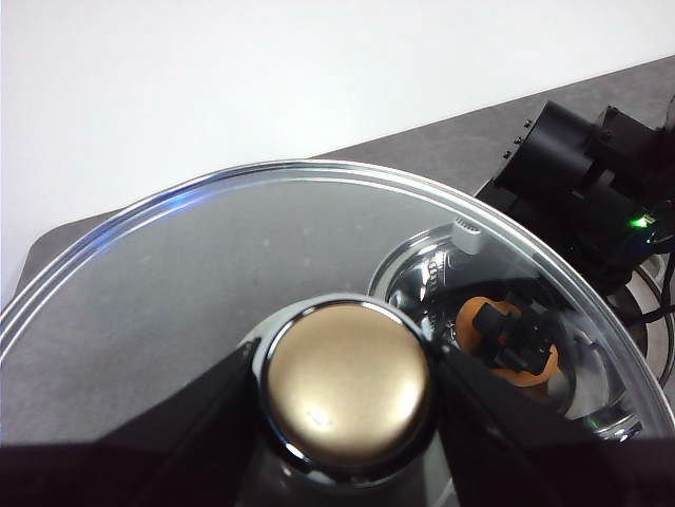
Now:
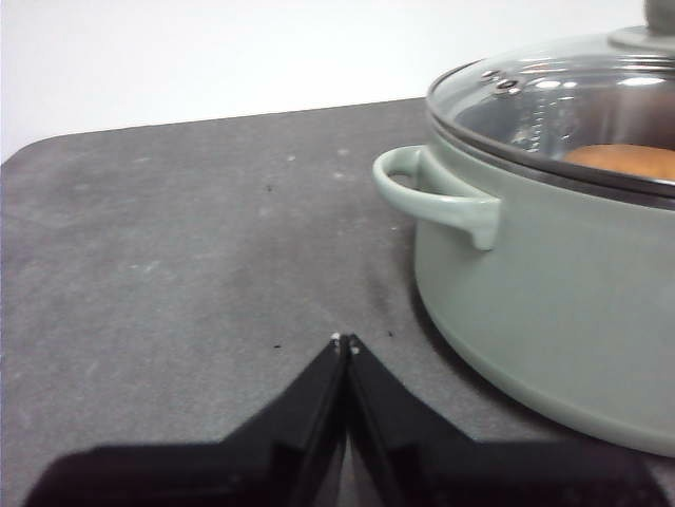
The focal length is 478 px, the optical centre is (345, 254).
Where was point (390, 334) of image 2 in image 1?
hidden
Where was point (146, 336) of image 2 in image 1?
hidden
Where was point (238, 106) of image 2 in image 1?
hidden
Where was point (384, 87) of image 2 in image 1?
[332, 144]
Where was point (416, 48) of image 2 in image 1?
[354, 110]
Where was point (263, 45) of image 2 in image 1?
[224, 132]
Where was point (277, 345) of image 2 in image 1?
hidden
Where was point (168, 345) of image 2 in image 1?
hidden
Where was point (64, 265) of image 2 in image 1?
[122, 388]
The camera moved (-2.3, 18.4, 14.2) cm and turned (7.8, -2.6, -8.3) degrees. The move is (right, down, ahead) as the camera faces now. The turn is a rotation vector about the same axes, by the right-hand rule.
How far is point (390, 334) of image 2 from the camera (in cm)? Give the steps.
In image 1: hidden, so can't triangulate
Depth ≈ 31.0 cm
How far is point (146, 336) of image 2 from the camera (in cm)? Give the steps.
In image 1: hidden, so can't triangulate
Depth ≈ 32.3 cm
